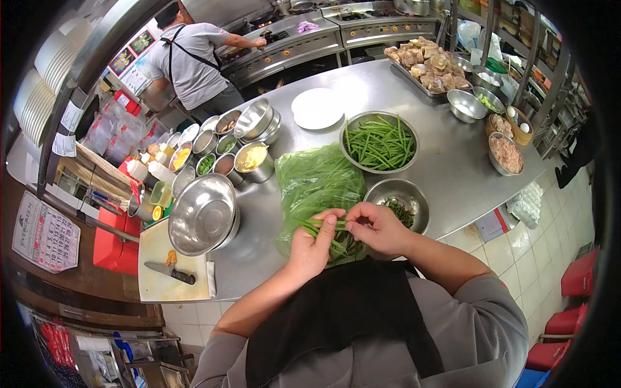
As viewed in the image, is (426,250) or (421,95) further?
(421,95)

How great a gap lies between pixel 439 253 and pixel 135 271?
3.637 feet

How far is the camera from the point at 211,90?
1.073 meters

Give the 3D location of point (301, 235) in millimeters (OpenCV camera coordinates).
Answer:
(-3, 62, 328)

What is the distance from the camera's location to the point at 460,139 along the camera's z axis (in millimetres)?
532

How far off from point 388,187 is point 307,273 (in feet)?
1.057

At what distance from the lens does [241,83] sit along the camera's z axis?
1576 millimetres

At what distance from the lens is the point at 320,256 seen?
312 mm

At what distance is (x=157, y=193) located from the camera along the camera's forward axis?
807 millimetres

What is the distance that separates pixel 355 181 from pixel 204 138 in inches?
25.03

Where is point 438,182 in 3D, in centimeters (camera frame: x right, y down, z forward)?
(40.4, -4.8, 49.3)

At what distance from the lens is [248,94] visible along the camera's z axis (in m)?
1.891

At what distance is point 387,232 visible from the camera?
0.304 m

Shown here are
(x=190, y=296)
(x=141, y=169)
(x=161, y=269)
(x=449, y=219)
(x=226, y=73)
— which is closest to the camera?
(x=449, y=219)

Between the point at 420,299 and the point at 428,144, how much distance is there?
53.5 cm

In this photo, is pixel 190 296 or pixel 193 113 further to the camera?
pixel 193 113

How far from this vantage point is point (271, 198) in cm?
70.4

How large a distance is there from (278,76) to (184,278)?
1904mm

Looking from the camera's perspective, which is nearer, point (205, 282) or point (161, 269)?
point (205, 282)

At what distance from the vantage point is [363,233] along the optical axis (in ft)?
1.061

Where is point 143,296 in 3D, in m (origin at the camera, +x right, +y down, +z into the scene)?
(-0.677, 0.415, 0.562)

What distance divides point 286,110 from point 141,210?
0.834 m

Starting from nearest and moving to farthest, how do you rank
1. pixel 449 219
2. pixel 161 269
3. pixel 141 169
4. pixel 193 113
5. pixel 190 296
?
pixel 449 219
pixel 190 296
pixel 161 269
pixel 141 169
pixel 193 113
